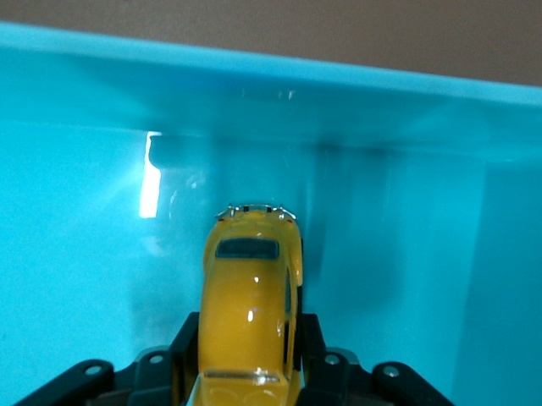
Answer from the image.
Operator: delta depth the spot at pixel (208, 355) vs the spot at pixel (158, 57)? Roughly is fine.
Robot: ~6 cm
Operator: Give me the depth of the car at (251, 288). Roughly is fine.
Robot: ~12 cm
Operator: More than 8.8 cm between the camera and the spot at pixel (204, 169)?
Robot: yes
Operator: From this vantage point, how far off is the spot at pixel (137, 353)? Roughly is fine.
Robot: ~17 cm
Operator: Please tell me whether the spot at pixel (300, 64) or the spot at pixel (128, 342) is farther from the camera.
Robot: the spot at pixel (128, 342)
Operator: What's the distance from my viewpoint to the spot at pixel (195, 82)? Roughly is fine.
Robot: ~8 cm
